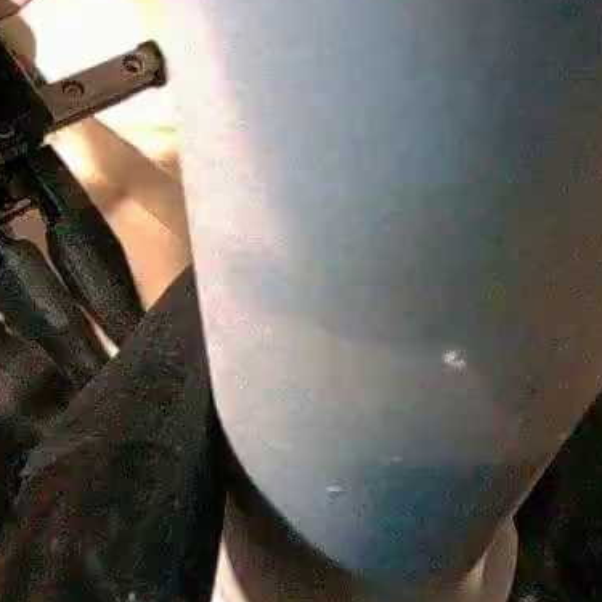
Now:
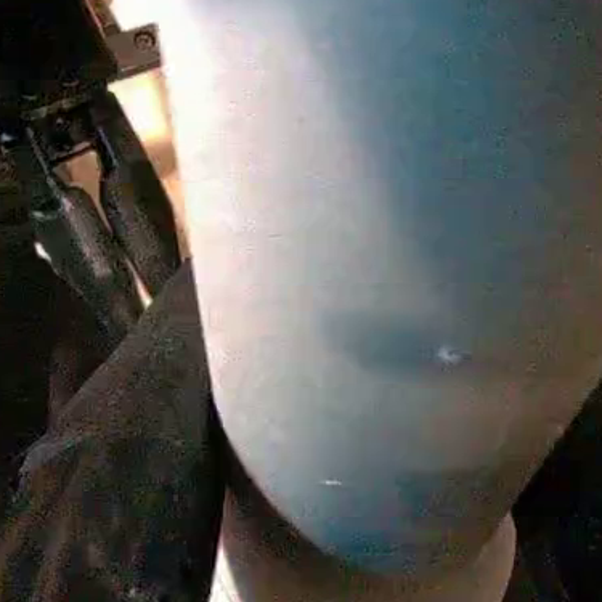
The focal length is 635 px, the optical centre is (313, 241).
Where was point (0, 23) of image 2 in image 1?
out of view
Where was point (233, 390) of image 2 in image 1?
on the gripper
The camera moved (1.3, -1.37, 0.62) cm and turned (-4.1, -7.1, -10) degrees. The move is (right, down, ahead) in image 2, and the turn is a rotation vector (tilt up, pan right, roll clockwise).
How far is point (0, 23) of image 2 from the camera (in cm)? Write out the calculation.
In image 1: out of view, so can't triangulate
Estimated depth ≈ 16.9 cm
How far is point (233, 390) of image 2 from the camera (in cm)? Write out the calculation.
In image 1: it moves with the camera, so can't triangulate
Estimated depth ≈ 6.8 cm
